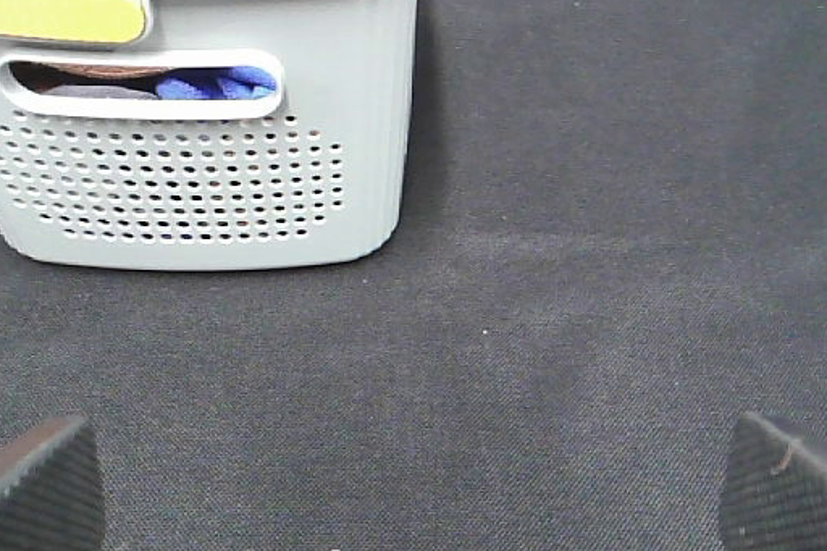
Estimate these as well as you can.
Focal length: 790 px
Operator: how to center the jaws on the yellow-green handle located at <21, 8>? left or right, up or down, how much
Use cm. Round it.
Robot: The in-plane displacement between the gripper axis and the yellow-green handle located at <21, 8> amounts to 16cm to the left and 5cm up.
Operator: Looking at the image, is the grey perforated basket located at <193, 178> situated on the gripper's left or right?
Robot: To center on the grey perforated basket located at <193, 178>, the arm must translate left.
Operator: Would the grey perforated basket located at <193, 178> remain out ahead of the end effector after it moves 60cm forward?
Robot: No.
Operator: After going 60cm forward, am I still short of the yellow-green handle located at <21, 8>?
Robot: No.
